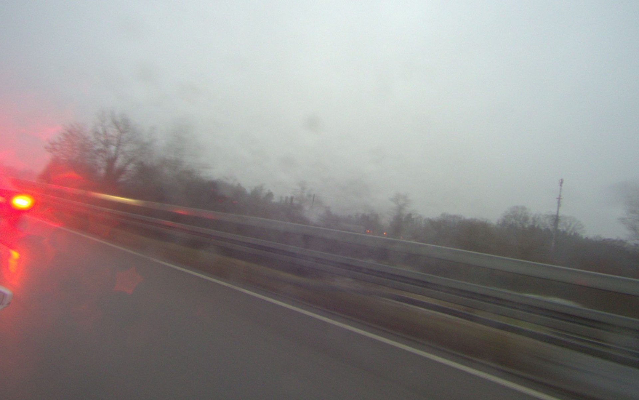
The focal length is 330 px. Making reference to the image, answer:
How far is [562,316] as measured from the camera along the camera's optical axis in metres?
46.1

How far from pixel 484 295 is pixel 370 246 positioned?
57052 millimetres

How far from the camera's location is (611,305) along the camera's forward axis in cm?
466

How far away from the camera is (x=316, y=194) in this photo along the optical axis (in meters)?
10.2

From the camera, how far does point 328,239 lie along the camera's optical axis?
593 cm

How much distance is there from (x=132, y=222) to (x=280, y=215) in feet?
14.7

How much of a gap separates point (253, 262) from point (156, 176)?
39.7ft

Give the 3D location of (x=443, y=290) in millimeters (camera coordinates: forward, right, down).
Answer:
(52981, 19720, 12673)

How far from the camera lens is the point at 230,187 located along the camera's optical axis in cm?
1534

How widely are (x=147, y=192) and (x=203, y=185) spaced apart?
3.61 m

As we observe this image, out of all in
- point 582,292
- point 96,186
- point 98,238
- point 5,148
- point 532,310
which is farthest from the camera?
point 532,310

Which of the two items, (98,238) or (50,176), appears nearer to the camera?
(98,238)

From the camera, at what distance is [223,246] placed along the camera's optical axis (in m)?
7.15

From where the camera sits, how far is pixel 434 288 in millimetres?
53005

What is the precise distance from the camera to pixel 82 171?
71.0 ft

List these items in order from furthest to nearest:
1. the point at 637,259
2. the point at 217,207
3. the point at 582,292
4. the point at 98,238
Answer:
1. the point at 637,259
2. the point at 217,207
3. the point at 98,238
4. the point at 582,292

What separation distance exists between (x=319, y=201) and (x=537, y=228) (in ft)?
89.0

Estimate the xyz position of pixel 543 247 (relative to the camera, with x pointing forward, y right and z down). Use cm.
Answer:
(2887, 1961, 325)

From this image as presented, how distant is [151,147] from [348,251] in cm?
2651

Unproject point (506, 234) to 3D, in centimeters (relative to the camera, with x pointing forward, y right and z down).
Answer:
(3055, 1723, 229)

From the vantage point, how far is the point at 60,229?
973cm

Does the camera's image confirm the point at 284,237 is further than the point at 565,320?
No

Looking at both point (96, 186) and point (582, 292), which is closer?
point (582, 292)
